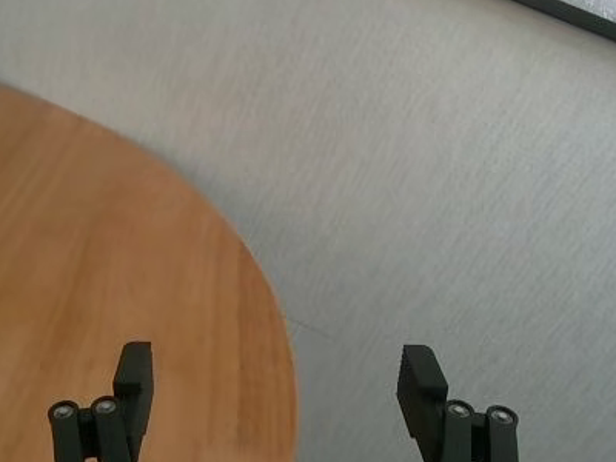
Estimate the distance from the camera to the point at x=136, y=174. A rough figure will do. Approx. 52 cm.
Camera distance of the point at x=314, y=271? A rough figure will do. Approx. 60 cm.
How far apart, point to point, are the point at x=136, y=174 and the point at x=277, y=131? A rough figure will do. Approx. 13 cm.
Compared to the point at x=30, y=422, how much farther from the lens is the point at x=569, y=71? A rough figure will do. Approx. 21 cm.
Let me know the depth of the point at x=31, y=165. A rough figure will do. Approx. 46 cm.
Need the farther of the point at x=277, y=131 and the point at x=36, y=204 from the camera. The point at x=277, y=131.
